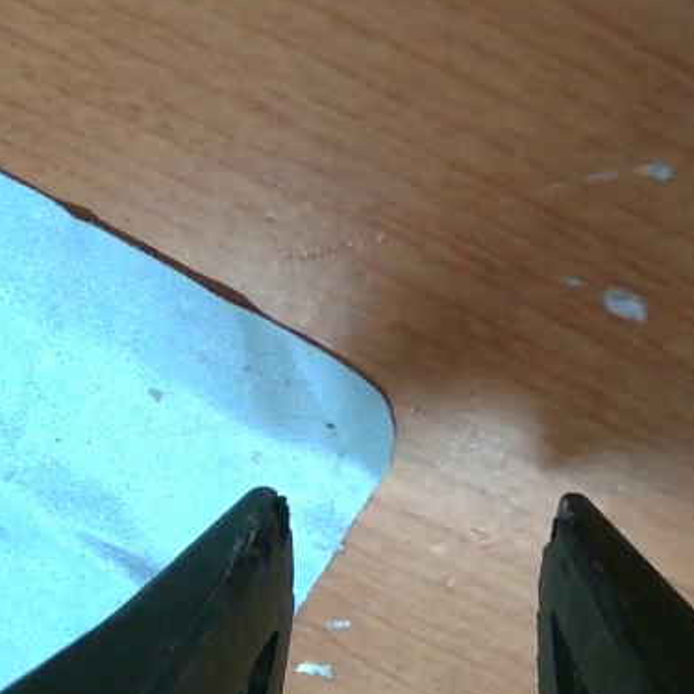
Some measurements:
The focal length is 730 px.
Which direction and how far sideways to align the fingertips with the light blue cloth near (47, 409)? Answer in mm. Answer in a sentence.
The arm's lateral step to align the jaws with the light blue cloth near (47, 409) is 60mm left.
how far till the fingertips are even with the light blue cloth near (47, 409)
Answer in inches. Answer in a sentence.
Counting only the direction the gripper points, the light blue cloth near (47, 409) is ahead of the jaw tips by 0.8in.
